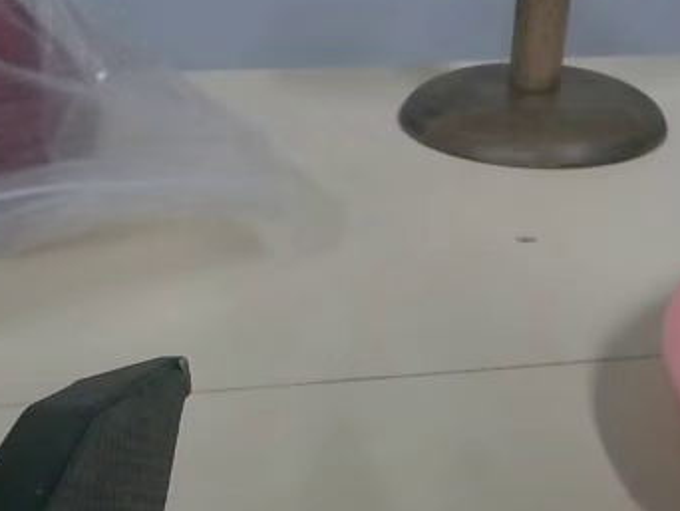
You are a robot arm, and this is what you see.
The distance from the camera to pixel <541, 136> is 44 cm.
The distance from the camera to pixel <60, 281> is 33 cm.
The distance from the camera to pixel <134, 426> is 9 cm.
